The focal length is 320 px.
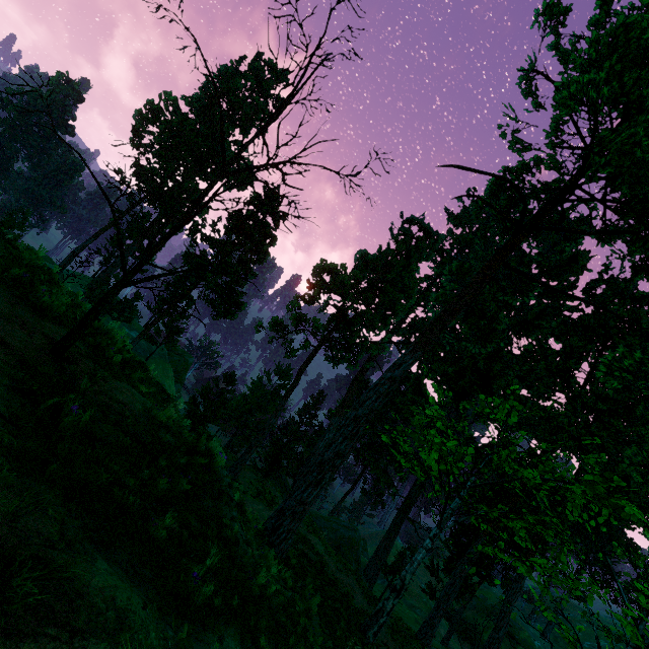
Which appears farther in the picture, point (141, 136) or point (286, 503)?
point (141, 136)

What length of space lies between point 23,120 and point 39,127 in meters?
2.61

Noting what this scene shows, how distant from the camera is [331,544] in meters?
30.0

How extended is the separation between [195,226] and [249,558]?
2654 centimetres

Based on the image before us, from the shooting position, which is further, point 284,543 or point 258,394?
point 258,394

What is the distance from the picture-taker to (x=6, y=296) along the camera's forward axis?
4.74m

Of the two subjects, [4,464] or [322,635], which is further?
[322,635]

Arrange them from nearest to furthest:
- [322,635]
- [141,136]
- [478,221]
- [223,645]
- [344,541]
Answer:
[223,645]
[322,635]
[344,541]
[141,136]
[478,221]

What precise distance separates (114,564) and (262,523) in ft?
35.0

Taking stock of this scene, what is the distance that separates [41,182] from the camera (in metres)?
72.3

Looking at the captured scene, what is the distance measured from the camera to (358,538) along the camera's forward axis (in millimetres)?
30984

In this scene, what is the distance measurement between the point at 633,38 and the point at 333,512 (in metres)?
54.0

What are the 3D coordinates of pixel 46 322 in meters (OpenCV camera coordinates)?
(-4.35, -0.02, 5.07)

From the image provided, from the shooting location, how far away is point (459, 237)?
151ft

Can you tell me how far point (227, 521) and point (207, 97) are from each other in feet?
162

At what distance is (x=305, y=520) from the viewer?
24.3m

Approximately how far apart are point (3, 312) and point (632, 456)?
73.6ft

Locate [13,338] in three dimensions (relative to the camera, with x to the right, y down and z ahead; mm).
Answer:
(-3977, 175, 4152)

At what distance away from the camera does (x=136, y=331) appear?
50500 millimetres

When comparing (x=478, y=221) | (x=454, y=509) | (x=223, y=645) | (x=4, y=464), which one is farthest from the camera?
(x=478, y=221)

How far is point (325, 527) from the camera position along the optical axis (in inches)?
1207

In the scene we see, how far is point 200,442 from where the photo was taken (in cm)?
621

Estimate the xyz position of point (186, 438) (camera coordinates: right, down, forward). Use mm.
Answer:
(-2624, 2163, 6152)
